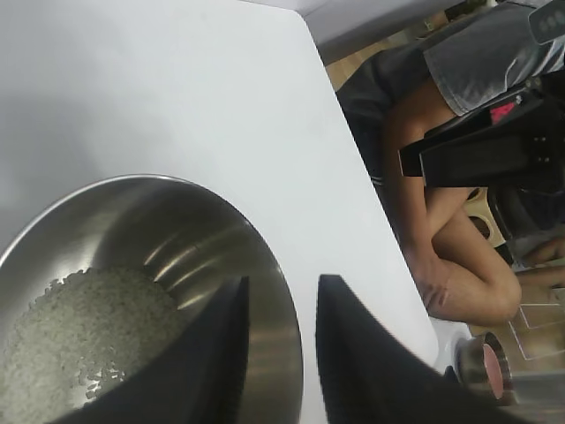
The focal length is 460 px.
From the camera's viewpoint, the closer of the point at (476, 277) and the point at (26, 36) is the point at (26, 36).
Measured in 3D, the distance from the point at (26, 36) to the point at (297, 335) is 12.6 inches.
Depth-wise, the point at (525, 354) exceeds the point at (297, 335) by 145.1 inches.
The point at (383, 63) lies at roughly 44.4 inches from the camera.
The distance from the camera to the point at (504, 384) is 53.2 inches.
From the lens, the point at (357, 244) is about 25.7 inches away.
